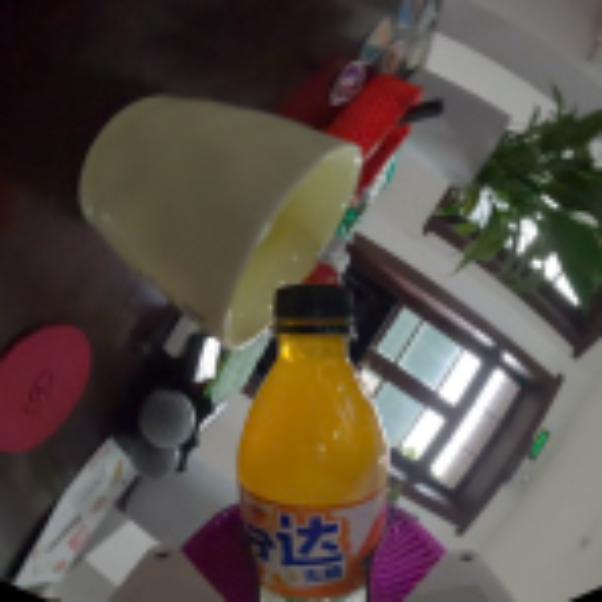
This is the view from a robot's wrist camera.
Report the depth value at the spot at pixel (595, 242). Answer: around 32 cm
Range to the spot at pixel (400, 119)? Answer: around 32 cm
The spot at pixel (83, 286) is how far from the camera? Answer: around 16 cm
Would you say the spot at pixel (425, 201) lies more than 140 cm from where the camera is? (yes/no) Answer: yes
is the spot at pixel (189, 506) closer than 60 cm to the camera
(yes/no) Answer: yes
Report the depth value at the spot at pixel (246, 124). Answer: around 11 cm
